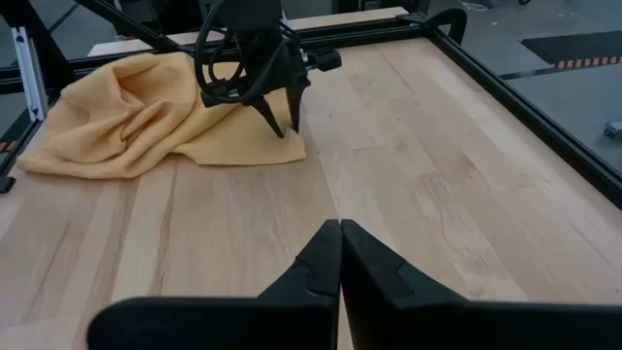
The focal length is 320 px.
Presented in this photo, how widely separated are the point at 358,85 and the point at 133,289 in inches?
17.26

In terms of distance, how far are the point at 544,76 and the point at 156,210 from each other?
8.334 feet

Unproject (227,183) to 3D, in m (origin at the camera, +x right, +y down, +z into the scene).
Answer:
(-0.106, 0.007, 0.395)

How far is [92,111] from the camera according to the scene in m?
0.449

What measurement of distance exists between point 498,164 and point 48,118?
0.666 metres

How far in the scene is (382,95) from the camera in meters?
0.516

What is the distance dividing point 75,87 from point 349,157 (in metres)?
0.404

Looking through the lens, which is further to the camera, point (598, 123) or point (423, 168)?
point (598, 123)

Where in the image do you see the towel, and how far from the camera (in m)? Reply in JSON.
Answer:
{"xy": [146, 116], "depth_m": 0.432}

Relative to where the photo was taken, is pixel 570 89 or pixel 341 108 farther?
pixel 570 89

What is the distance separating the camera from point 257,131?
1.509 feet

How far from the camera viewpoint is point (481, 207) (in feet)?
1.157

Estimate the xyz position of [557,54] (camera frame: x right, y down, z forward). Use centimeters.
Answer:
(178.5, -89.4, 228.4)

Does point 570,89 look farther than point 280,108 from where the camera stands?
Yes

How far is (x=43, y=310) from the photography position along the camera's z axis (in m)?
0.293

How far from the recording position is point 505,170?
0.390m

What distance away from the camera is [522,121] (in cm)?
45.2

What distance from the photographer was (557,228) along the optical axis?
1.078 ft
